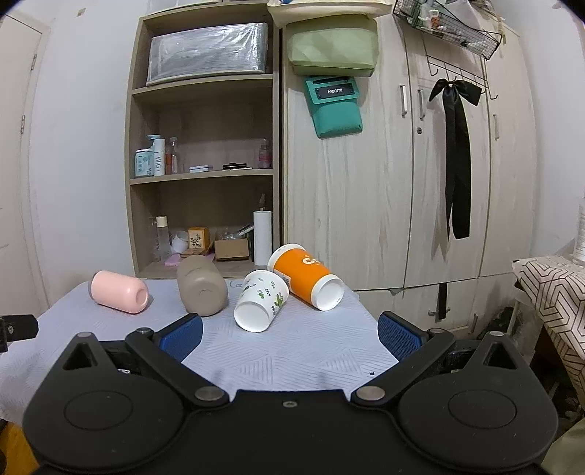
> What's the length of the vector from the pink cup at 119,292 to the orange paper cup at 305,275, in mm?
Just about 310 millimeters.
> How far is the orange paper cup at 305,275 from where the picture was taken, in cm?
The orange paper cup at 305,275 sits about 44.3 centimeters away.
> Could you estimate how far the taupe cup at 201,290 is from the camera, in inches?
I'd estimate 15.1 inches.
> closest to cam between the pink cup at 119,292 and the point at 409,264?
The pink cup at 119,292 is nearer the lens.
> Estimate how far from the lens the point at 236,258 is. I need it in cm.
The depth is 94.9 centimeters.
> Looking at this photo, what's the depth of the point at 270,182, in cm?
About 103.6 centimeters.
